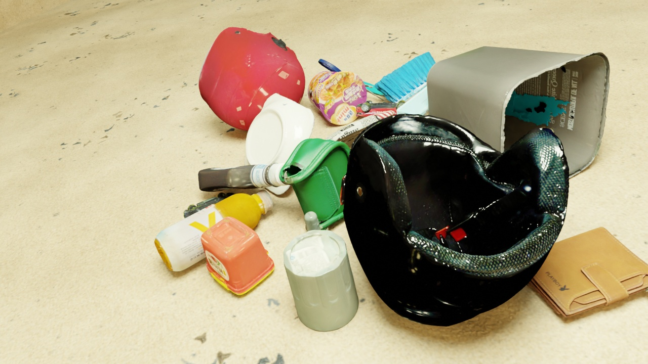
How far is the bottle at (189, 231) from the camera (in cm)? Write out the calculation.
Endpoints: (159, 255), (270, 196)
Actual span ≈ 19.8 cm
Span in pixels = √((270 − 159)² + (255 − 196)²) = 126 px
Focal length ≈ 460 px
Distance = focal length × actual span / span in pixels = 460 × 19.8 / 126 = 72.3 cm
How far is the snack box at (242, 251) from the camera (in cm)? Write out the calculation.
Endpoints: (213, 226), (257, 285)
Actual span ≈ 10.6 cm
Span in pixels = √((257 − 213)² + (285 − 226)²) = 74 px
Distance = focal length × actual span / span in pixels = 460 × 10.6 / 74 = 65.9 cm
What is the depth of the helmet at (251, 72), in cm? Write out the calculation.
Endpoints: (199, 78), (305, 78)
Actual span ≈ 22.0 cm
Span in pixels = 305 − 199 = 106 px
Distance = focal length × actual span / span in pixels = 460 × 22.0 / 106 = 95.5 cm
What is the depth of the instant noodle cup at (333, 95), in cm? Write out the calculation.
Endpoints: (307, 95), (366, 95)
Actual span ≈ 12.6 cm
Span in pixels = 366 − 307 = 59 px
Distance = focal length × actual span / span in pixels = 460 × 12.6 / 59 = 98.2 cm
